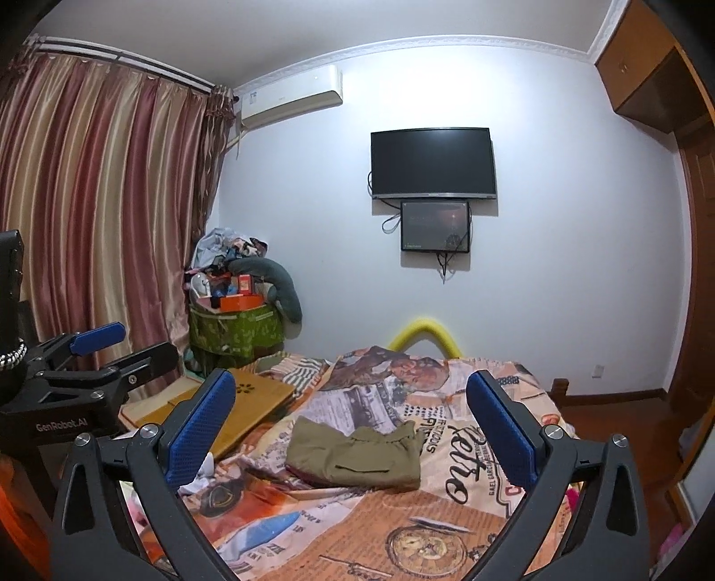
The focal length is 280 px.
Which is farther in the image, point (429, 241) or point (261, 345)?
point (261, 345)

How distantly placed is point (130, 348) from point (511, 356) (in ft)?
7.61

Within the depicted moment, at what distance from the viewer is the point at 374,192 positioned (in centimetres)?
154.4

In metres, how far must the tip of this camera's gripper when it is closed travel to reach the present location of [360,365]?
0.82

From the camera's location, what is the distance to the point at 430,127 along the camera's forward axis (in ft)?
4.63

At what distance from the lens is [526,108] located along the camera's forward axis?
1151 mm

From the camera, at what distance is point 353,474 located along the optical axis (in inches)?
17.75

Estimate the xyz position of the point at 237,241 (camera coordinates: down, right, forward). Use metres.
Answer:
(-0.386, -0.780, 1.793)

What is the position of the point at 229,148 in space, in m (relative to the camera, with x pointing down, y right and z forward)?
(-1.283, -1.045, 1.989)

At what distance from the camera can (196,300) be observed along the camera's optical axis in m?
1.68

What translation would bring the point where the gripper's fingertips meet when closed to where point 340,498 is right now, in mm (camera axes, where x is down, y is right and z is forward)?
(360, -18, 308)

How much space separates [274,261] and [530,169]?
1.73m

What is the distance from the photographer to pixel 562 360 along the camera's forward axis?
1.32m

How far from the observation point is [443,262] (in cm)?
152.8

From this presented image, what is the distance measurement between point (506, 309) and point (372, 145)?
1255mm

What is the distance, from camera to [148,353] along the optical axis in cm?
12.0

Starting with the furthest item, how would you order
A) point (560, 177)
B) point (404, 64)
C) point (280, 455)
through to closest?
point (404, 64) → point (560, 177) → point (280, 455)

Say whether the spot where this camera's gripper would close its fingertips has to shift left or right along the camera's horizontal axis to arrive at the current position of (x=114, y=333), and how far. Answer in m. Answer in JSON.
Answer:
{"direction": "left", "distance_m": 0.207}

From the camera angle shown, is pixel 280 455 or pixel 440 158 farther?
pixel 440 158

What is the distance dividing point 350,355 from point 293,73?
2120 mm

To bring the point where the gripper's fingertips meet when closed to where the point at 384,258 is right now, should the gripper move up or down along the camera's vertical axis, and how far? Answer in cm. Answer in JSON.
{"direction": "up", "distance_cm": 26.3}

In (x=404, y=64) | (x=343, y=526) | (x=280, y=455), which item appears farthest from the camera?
(x=404, y=64)

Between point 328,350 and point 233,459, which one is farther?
point 328,350

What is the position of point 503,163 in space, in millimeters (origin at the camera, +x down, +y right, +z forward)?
(-776, 901, 1294)

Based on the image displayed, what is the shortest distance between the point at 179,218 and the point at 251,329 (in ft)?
3.36

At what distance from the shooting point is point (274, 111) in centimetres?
167.6

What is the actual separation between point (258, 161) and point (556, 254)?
85.65 inches
